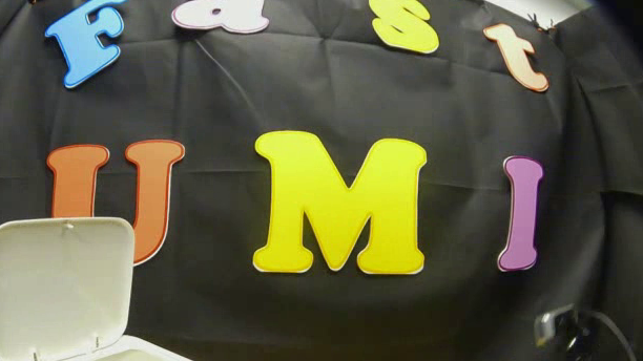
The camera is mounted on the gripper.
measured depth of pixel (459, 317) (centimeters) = 65.3
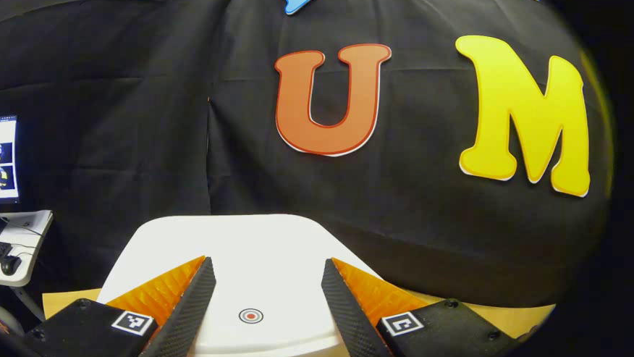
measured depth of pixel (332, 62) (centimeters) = 48.2
